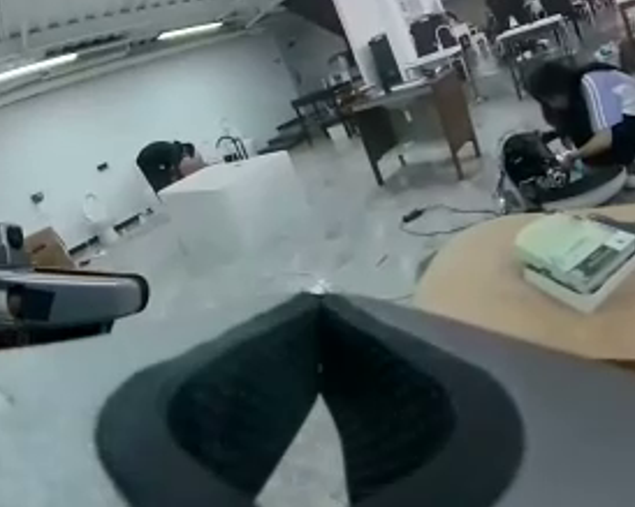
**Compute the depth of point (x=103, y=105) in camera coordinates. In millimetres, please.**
The camera is 4107 mm from point (x=103, y=105).

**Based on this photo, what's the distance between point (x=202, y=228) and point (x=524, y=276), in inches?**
Best guess: 105.4 in.

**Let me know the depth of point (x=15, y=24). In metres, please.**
The depth is 2.533 m.

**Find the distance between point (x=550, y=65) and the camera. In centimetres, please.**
I'd say 133.2 cm.

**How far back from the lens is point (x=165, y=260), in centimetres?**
Somewhere near 337.1 cm.

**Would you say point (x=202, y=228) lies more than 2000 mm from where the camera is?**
Yes

